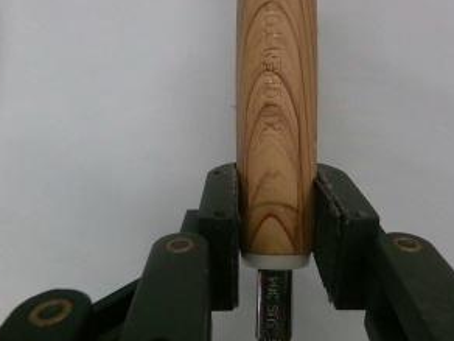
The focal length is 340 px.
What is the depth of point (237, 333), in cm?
11.9
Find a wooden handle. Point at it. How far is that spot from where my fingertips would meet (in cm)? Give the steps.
Where the fingertips would meet: at (281, 201), depth ~ 11.2 cm
Wooden handle: at (275, 17), depth ~ 8.9 cm
Forward = object depth - fingertip depth = 8.9 - 11.2 = -2.3 cm
Right of the fingertips ~ -0.3 cm
Down from the fingertips ~ -5.0 cm
Total distance = sqrt(forward**2 + right**2 + down**2) = sqrt((-2.3)**2 + (-0.3)**2 + (-5.0)**2) = 5.5 cm
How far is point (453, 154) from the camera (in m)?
0.130
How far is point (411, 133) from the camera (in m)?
0.131
